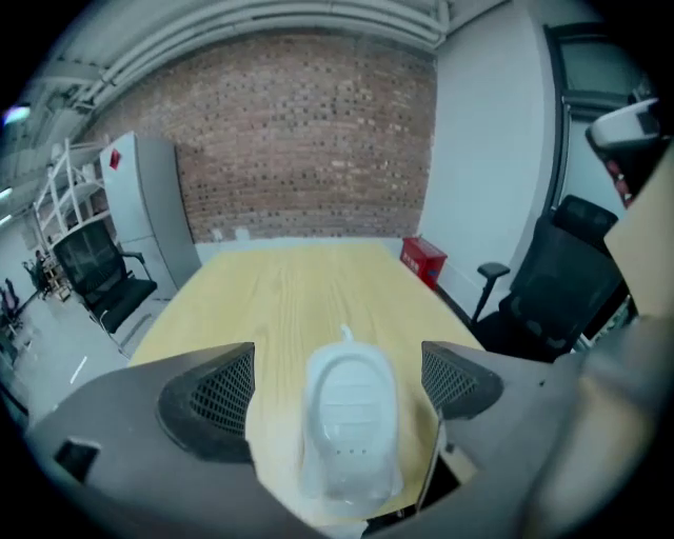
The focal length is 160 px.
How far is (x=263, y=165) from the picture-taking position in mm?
1191

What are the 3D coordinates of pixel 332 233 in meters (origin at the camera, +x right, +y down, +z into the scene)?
(-0.070, -0.374, 1.644)

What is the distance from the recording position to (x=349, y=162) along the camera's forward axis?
130.1cm

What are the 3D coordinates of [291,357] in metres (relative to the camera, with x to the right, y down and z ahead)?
(-0.068, 0.127, 0.206)

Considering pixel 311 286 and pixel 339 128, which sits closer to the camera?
pixel 311 286

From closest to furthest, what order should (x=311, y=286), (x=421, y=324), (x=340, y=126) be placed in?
(x=421, y=324), (x=311, y=286), (x=340, y=126)

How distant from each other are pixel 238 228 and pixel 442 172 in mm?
2122

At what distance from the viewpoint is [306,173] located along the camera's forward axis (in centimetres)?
129.7

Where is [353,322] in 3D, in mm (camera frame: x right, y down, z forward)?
(25, 93, 265)

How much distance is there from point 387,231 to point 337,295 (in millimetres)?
1580

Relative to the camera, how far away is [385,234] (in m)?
1.747

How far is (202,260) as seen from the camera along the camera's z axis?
59.64 inches

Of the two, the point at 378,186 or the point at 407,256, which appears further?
the point at 378,186

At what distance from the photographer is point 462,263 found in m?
1.213

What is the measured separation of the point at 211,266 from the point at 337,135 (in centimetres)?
143.7

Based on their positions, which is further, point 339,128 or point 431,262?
point 339,128

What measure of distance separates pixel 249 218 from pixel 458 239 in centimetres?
198.9

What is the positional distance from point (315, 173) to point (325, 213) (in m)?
0.391

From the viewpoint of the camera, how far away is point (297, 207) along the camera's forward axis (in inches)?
57.13

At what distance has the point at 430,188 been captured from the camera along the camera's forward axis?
1481 millimetres

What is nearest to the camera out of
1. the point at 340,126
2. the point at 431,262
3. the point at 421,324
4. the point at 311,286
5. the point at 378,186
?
the point at 421,324

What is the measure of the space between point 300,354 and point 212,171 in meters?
1.758

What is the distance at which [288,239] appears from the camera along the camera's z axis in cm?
160.0
